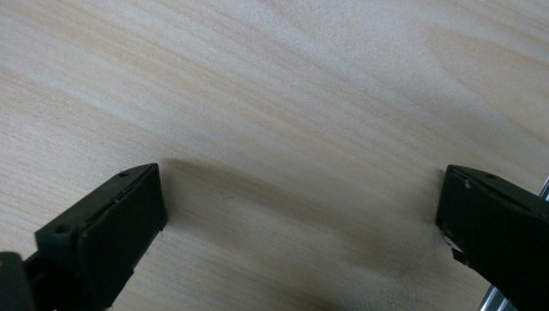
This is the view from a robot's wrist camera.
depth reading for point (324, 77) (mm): 91
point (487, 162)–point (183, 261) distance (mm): 108
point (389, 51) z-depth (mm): 90
